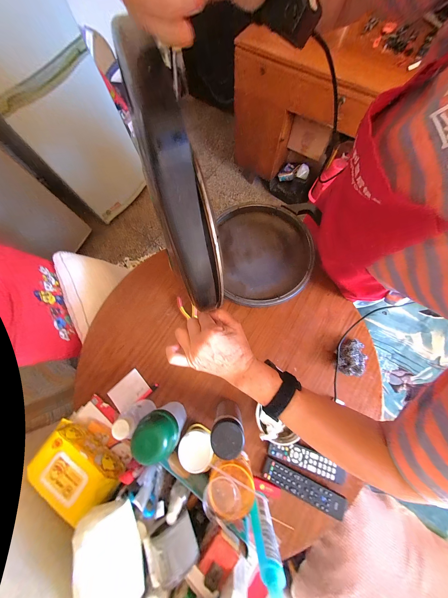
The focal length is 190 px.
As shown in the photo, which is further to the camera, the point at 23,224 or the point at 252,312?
the point at 23,224

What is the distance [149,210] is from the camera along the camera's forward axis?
162.4 cm

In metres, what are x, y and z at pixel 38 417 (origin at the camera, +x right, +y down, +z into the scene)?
(-0.733, 0.468, 0.756)

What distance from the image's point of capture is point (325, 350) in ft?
1.819

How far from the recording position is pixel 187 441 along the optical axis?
18.93 inches

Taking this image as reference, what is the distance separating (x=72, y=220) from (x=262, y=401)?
1647 mm

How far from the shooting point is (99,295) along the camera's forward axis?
0.719 metres

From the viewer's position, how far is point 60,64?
2.960ft

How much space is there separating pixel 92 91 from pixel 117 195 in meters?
0.547

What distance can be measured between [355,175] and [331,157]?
54.78 inches

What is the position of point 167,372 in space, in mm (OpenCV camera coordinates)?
(-166, 218, 562)

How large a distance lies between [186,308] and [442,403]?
539mm

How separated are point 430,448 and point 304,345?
0.367 metres

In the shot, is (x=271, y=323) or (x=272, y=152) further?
(x=272, y=152)

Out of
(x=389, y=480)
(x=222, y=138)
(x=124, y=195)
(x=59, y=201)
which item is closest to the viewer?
(x=389, y=480)

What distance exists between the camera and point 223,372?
0.986 ft

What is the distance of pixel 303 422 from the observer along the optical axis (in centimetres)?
26.3

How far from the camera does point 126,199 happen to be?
1.518m

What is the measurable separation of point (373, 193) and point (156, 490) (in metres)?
0.629

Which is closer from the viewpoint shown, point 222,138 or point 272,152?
point 272,152

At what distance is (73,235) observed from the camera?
133.6cm

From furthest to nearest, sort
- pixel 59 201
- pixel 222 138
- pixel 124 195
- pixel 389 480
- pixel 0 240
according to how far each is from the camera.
pixel 222 138 > pixel 124 195 > pixel 59 201 > pixel 0 240 > pixel 389 480

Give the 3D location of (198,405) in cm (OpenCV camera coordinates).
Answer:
(-7.0, 29.4, 52.7)
